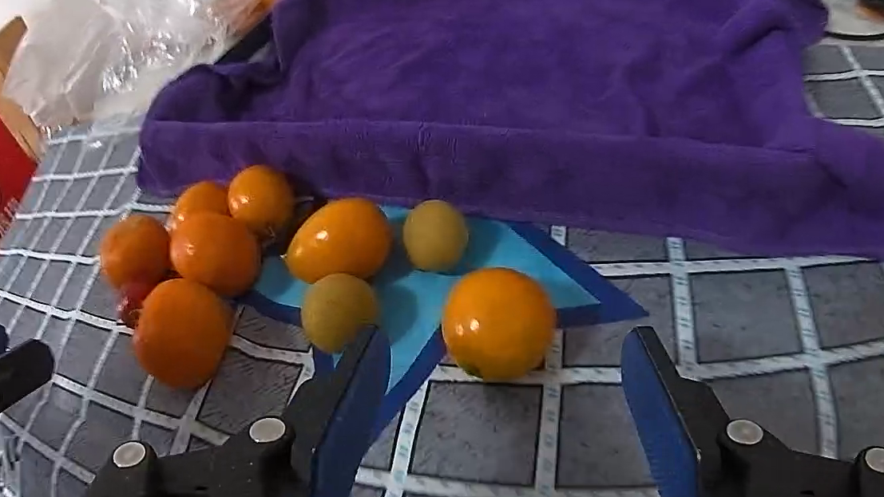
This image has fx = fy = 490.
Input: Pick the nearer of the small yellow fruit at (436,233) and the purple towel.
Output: The small yellow fruit.
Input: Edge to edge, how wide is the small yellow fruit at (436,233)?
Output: Roughly 2.3 centimeters.
